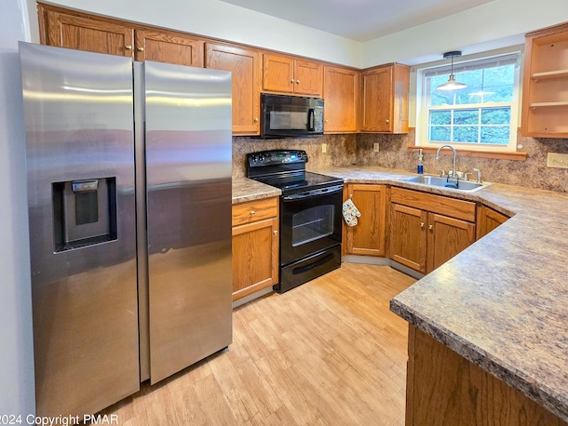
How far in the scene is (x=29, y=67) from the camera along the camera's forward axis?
4.10 ft

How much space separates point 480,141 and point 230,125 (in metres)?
2.56

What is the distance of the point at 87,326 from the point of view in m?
1.50

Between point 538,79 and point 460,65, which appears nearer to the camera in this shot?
point 538,79

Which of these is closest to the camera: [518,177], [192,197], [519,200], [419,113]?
[192,197]

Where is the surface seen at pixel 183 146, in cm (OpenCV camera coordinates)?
(-52, -35, 171)

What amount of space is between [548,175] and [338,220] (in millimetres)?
1739

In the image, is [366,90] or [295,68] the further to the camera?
[366,90]

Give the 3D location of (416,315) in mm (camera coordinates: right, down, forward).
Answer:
(347, 269, 856)

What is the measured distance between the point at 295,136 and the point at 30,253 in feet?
7.70

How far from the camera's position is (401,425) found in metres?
1.55

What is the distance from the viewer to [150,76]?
1.55 m

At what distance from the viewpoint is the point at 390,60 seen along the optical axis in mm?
3427

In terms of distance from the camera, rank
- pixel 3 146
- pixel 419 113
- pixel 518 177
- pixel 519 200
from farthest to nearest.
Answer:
pixel 419 113
pixel 518 177
pixel 519 200
pixel 3 146

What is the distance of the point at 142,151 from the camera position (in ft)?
5.17

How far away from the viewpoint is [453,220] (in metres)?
2.69

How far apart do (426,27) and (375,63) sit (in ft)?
1.99

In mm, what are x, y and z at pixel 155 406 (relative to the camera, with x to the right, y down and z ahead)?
(-660, 995, 1672)

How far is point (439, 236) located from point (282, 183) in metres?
1.45

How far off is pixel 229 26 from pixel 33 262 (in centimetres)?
219

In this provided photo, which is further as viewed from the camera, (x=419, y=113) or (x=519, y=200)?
(x=419, y=113)

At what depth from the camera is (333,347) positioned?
2.13 m

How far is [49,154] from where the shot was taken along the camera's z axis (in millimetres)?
1318
